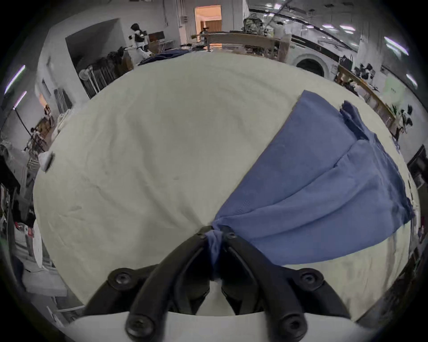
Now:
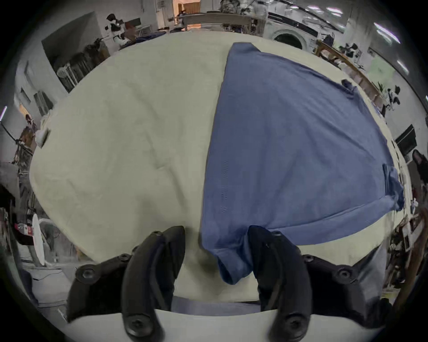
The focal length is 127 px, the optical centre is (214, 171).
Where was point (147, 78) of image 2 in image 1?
[164, 130]
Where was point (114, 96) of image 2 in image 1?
[119, 150]
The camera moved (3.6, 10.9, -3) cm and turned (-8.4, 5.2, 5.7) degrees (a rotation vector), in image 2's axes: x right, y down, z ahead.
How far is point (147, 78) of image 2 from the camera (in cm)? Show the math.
In image 1: (164, 130)
Lens distortion: too large to triangulate
Depth by eye: about 18.5 cm
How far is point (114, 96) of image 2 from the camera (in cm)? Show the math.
In image 1: (119, 150)
Lens distortion: too large to triangulate
Depth by eye: about 16.8 cm
